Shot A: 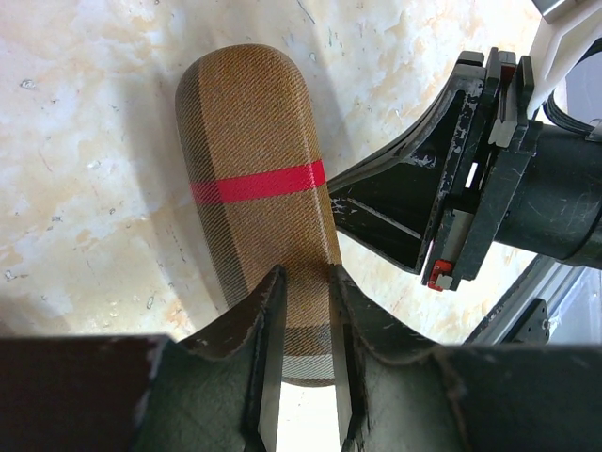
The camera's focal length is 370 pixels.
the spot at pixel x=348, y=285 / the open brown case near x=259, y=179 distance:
2.3 inches
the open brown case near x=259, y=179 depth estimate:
5.9 inches
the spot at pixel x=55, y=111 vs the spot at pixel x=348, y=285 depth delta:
1.4 inches
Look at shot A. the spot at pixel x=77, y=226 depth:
6.4 inches
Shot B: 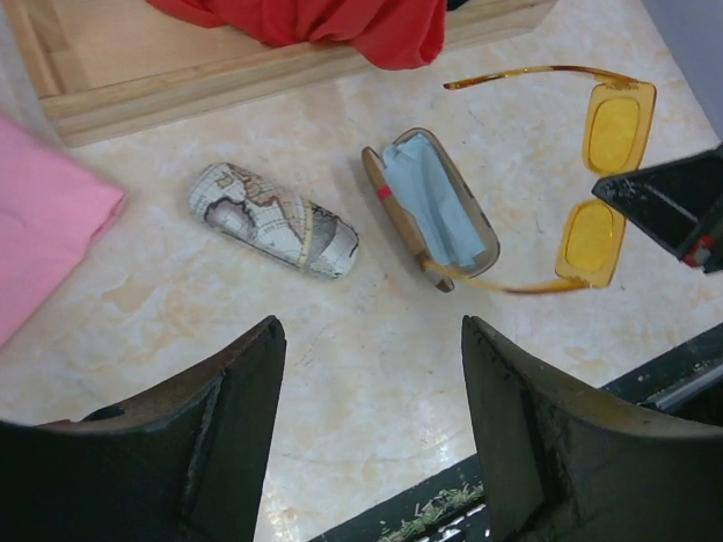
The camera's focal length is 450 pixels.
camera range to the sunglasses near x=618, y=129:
11.9 inches
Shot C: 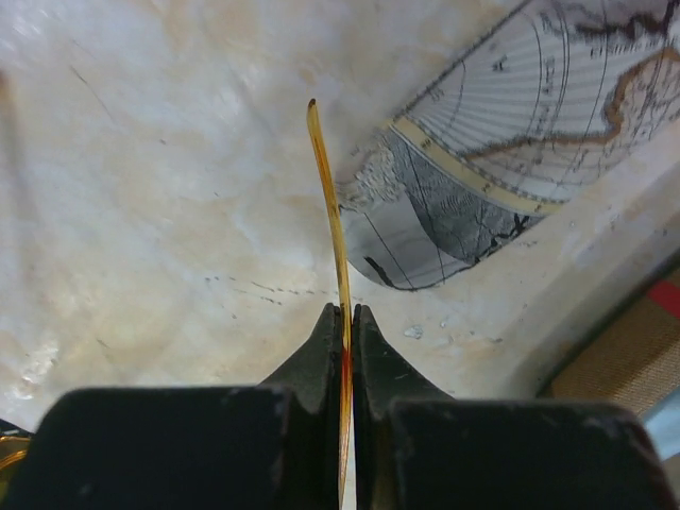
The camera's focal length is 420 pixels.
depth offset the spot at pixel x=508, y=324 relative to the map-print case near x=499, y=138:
3.3 inches
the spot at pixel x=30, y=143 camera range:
5.6 inches
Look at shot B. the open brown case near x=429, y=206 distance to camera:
17.9 inches
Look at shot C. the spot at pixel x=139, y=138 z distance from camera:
5.7 inches
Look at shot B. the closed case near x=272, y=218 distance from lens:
15.5 inches
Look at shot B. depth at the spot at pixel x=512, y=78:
22.0 inches
